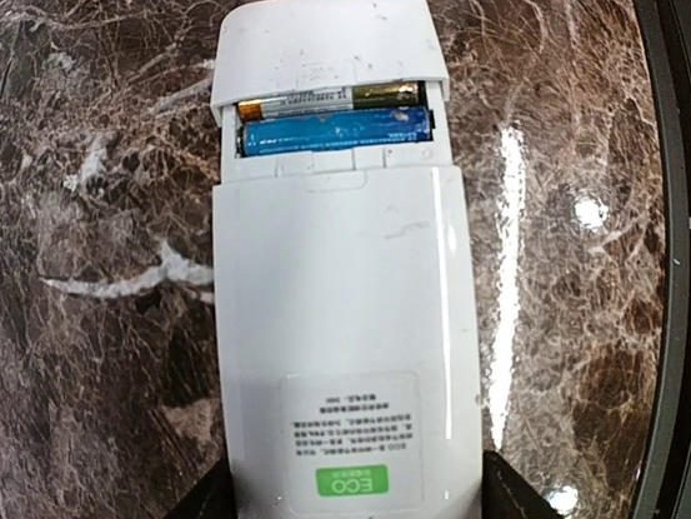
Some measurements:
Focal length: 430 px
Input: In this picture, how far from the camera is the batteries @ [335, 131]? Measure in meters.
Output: 0.091 m
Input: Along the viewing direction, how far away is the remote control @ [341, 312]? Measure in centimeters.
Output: 8.5 cm
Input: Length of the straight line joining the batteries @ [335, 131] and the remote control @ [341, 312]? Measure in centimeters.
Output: 3.9 cm
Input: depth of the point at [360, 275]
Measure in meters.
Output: 0.086 m
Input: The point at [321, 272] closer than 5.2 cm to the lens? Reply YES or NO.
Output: NO
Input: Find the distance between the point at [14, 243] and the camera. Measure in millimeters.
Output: 111 mm
